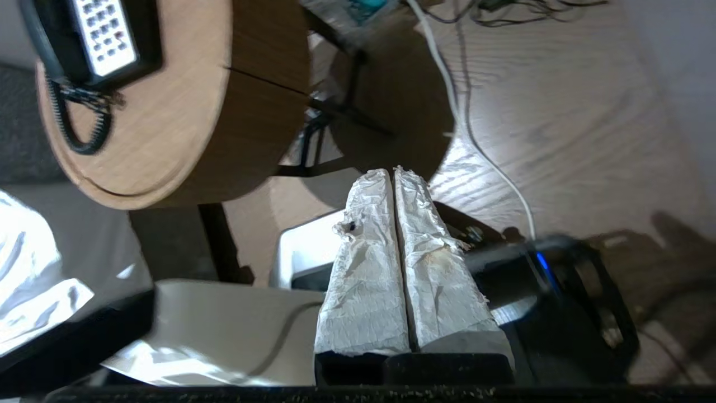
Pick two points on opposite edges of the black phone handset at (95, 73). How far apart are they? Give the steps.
Physical size ~ 14.0 cm
Edge pixels: (45, 78), (158, 68)
Size in pixels = sqrt((158 - 45)**2 + (78 - 68)**2) = 113 px
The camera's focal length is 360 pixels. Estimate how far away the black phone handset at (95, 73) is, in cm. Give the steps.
Distance from the camera = focal length * physical size / size in pixels = 360 * 14.0 / 113 = 44.6 cm
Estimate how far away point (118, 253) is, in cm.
84.5
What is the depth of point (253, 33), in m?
0.405
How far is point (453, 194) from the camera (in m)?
0.882
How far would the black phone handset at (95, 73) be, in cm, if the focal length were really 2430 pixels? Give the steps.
Distance from the camera = focal length * physical size / size in pixels = 2430 * 14.0 / 113 = 301.1 cm
